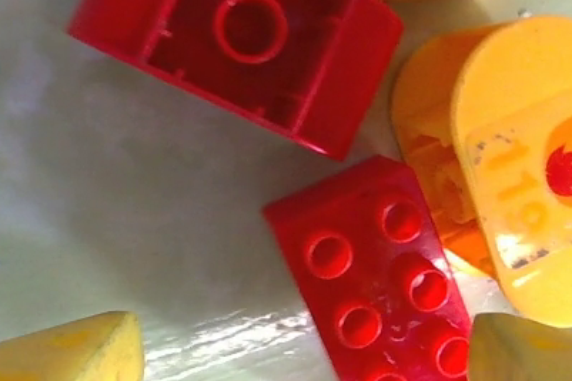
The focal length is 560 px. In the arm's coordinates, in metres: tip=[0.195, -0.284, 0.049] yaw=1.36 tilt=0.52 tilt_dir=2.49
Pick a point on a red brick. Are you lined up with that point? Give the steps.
Red brick: pixel (391, 317)
Spot straight below the gripper: (285, 277)
Offset right in the picture ≈ 0.022 m
Offset up in the picture ≈ -0.009 m
Picture right, in the arm's axes = (cos(yaw), sin(yaw)) = (cos(1.36), sin(1.36)) = (0.209, 0.978)
Picture up, in the arm's axes = (-sin(yaw), cos(yaw)) = (-0.978, 0.209)
Move = offset right · picture right + offset up · picture up = 0.022 · (0.209, 0.978) + (-0.009) · (-0.978, 0.209) = (0.013, 0.020) m
Goal = tip + move = (0.195, -0.284) + (0.013, 0.020) = (0.208, -0.264) m
Distance to move = √(0.013² + 0.020²) = 0.024 m
Lined up (within 0.02 m)? 0.024 ≥ 0.02, so no
